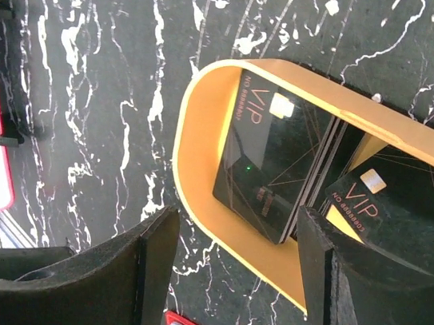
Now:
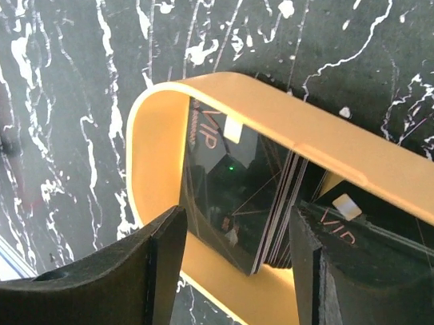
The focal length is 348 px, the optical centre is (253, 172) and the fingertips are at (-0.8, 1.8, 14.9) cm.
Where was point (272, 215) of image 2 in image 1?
[305, 185]
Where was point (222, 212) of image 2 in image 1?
[258, 184]
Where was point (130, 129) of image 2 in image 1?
[185, 104]
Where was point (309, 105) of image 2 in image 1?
[347, 88]
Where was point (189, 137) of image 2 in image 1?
[236, 114]
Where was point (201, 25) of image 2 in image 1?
[252, 19]
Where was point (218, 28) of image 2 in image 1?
[268, 22]
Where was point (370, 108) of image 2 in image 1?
[399, 94]
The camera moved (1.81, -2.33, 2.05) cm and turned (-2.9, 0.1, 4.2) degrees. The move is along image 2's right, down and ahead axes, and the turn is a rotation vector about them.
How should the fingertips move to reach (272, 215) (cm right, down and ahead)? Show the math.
Same point in image 1: (305, 185)
Lens distortion: small
Corrected for the turn = (305, 185) rotated by (2.9, -0.1, -4.2) degrees = (305, 164)
Shift in y = 164 - 215 = -51 px
Pixels from centre = 164 - 172 = -8 px
Depth = (focal length · move down - pixels from centre · move ahead) / shift = (348 · (-2.33) - (-8) · 2.05) / (-51) = (-810.84 - (-16.4)) / (-51) = -794.44 / (-51) = 15.6 cm
Right of the camera = (x - centre x) · depth / focal length = (272 - 253) · 15.6 / 348 = 0.9 cm
Down from the camera = (y - centre y) · depth / focal length = (215 - 172) · 15.6 / 348 = 1.9 cm
From the fingertips = (right, down, depth) - fingertips = (0.9, 1.9, 15.6) - (-0.8, 1.8, 14.9) = (1.7, 0.1, 0.7) cm
Is that point where the fingertips would close? yes
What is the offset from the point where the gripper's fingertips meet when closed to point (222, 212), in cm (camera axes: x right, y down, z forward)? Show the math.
Same point in image 1: (258, 184)
Lens distortion: small
Corrected for the turn = (258, 184) rotated by (2.9, -0.1, -4.2) degrees = (258, 166)
Shift in y = 166 - 212 = -46 px
Pixels from centre = 166 - 172 = -6 px
Depth = (focal length · move down - pixels from centre · move ahead) / shift = (348 · (-2.33) - (-6) · 2.05) / (-46) = (-810.84 - (-12.3)) / (-46) = -798.54 / (-46) = 17.4 cm
Right of the camera = (x - centre x) · depth / focal length = (222 - 253) · 17.4 / 348 = -1.6 cm
Down from the camera = (y - centre y) · depth / focal length = (212 - 172) · 17.4 / 348 = 2.0 cm
From the fingertips = (right, down, depth) - fingertips = (-1.6, 2.0, 17.4) - (-0.8, 1.8, 14.9) = (-0.8, 0.2, 2.5) cm
Is that point where the fingertips would close? no
